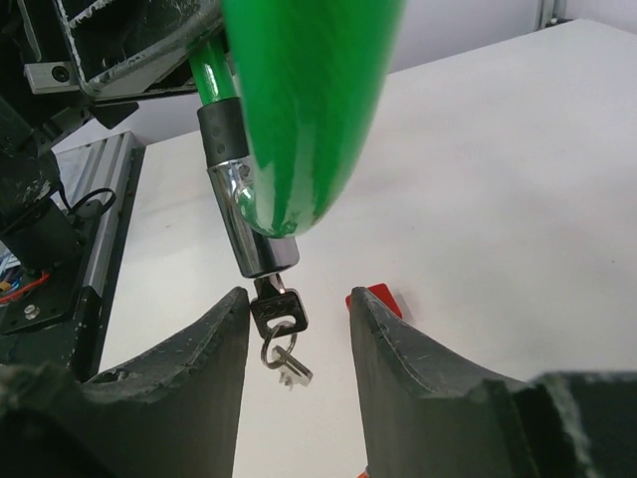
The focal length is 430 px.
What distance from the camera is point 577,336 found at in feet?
0.942

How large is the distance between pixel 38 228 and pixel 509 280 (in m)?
0.428

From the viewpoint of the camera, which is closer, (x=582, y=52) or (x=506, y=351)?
(x=506, y=351)

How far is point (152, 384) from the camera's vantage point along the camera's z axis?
63 mm

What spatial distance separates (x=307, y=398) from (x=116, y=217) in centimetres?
35.9

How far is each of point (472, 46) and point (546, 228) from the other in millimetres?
498

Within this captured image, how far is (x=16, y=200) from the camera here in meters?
0.369

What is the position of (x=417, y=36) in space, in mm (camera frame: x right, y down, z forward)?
(162, -333, 707)

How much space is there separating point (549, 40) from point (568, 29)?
43 mm

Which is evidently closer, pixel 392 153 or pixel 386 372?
pixel 386 372

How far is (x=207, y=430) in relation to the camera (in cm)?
8.3

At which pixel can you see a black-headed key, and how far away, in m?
[279, 311], 0.144 m

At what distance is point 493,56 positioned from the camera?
63.3 cm

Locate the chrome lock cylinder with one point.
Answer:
[248, 234]

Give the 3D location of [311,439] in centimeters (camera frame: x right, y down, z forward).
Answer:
(-0.5, 12.6, 26.9)

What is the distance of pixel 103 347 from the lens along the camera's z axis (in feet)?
1.221

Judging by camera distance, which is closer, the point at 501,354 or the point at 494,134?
the point at 501,354

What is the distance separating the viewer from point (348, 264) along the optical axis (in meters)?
0.375

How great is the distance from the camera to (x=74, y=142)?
69.1 centimetres
